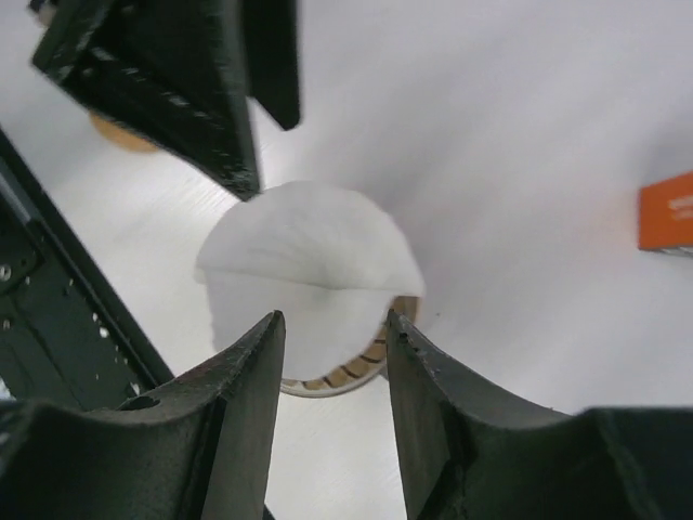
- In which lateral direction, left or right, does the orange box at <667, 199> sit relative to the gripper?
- right
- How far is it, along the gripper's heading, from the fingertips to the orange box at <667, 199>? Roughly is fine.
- 17 cm
